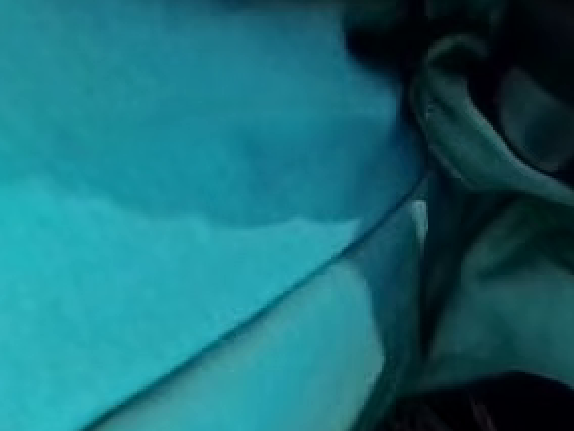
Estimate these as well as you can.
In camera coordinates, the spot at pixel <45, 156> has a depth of 3.1 inches.
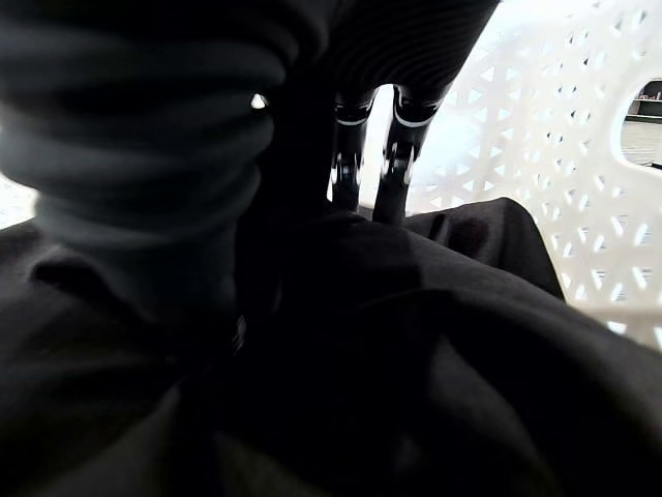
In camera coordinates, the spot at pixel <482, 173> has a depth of 9.0 inches.
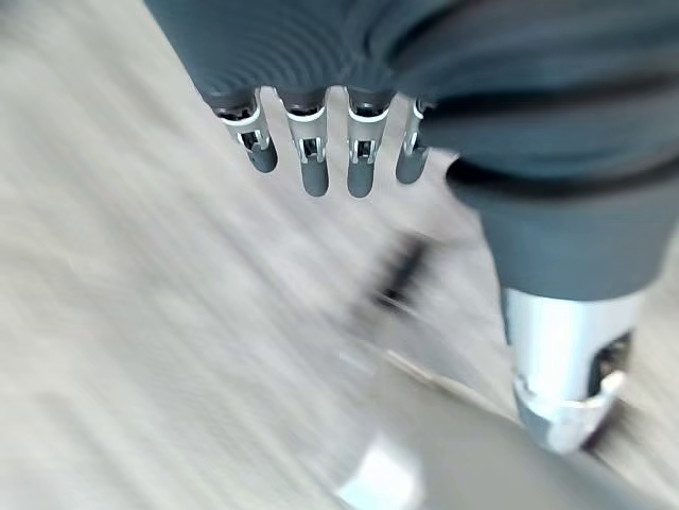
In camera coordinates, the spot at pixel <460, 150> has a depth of 3.7 inches.
